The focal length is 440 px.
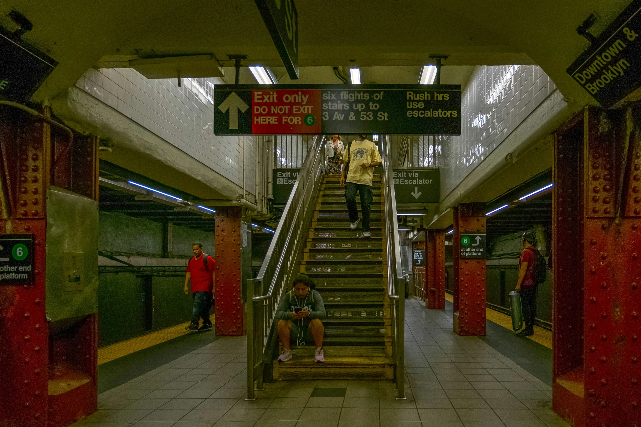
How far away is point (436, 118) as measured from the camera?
14.5ft

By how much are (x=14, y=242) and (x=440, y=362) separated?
5.13 meters

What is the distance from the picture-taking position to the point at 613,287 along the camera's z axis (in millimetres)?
3385

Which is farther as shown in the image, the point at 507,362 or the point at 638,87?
the point at 507,362

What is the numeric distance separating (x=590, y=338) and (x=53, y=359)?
4.46m

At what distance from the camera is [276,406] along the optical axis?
13.8 ft

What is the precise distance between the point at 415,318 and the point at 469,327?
2.78 meters

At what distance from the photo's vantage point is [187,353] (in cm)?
685

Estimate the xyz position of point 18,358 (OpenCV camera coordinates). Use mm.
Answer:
(-2318, 1111, 3395)

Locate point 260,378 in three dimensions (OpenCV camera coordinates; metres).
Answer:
(-0.65, 1.78, 4.78)

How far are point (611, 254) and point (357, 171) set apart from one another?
15.0 ft

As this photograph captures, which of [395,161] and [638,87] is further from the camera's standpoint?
[395,161]

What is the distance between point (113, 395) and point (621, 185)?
5.10 m

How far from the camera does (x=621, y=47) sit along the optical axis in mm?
2570

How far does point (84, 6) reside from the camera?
9.61 feet

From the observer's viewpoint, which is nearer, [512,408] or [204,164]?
[512,408]

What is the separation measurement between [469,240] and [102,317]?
6709 mm

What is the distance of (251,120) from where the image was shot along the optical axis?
448cm

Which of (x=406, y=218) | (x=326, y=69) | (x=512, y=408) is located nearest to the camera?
(x=512, y=408)

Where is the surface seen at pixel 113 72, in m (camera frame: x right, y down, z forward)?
(-2.03, -1.38, 4.34)

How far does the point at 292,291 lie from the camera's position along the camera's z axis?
211 inches

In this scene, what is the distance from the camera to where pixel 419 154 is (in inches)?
589

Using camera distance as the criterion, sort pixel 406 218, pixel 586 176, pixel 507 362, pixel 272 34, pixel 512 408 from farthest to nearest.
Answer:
1. pixel 406 218
2. pixel 507 362
3. pixel 512 408
4. pixel 586 176
5. pixel 272 34
